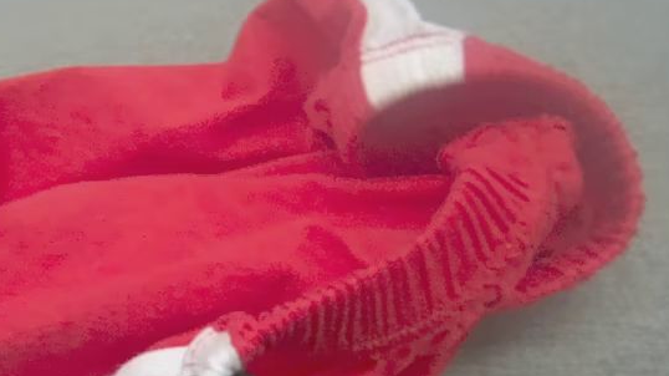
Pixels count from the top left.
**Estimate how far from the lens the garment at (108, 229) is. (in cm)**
approximately 15.4cm

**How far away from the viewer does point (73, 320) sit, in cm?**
approximately 12.7cm

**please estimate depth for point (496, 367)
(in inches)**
approximately 6.0in

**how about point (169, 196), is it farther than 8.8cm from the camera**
yes

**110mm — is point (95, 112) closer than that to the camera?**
no

